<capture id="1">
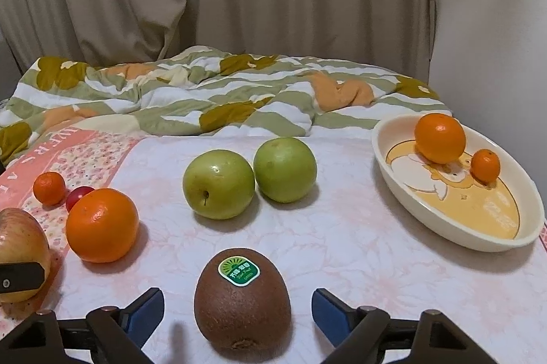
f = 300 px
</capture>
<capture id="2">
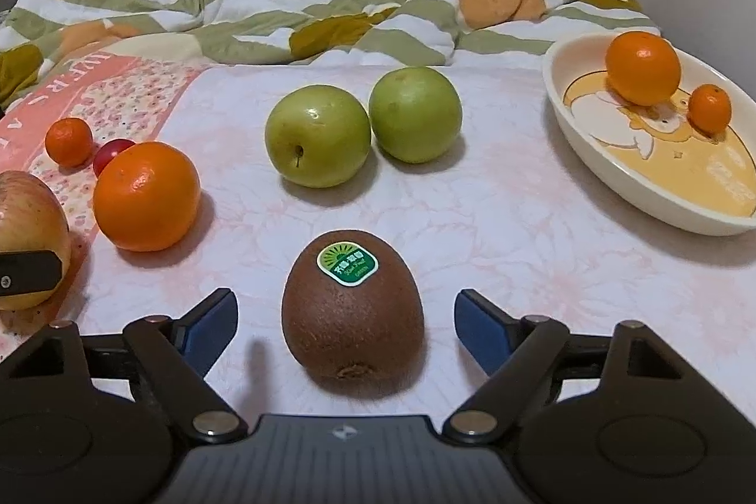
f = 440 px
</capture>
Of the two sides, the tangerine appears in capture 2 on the left.
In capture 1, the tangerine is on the left.
